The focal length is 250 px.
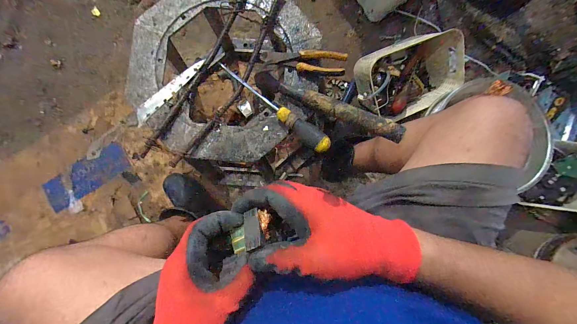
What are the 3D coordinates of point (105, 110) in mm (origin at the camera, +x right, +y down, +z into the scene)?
(-642, -182, 881)

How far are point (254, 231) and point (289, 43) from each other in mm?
423

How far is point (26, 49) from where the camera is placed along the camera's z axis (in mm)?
925

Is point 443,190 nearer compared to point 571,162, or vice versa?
point 443,190

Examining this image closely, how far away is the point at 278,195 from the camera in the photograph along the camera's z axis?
0.240 m

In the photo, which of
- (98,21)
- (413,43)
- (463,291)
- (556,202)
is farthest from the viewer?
(98,21)

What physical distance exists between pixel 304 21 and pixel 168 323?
54.9 cm

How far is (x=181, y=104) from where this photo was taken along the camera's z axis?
510mm

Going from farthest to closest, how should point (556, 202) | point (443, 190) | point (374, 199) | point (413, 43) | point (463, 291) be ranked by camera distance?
point (556, 202), point (413, 43), point (374, 199), point (443, 190), point (463, 291)

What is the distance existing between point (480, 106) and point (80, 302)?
657 millimetres

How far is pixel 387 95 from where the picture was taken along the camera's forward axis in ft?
2.385

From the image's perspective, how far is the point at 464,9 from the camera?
0.874 metres

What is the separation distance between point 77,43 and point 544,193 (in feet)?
5.462

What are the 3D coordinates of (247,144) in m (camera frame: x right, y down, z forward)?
(-0.081, -0.034, 0.504)

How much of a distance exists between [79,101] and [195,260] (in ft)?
3.283

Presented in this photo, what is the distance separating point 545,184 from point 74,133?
5.082 feet

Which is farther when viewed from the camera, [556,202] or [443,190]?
[556,202]

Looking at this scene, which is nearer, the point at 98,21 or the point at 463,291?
the point at 463,291

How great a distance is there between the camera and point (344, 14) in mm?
889

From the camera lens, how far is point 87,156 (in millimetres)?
860

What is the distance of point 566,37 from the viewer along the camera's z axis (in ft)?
2.830

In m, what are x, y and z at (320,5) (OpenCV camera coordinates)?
(0.113, -0.558, 0.896)

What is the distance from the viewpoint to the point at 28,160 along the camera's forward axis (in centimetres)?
85.9
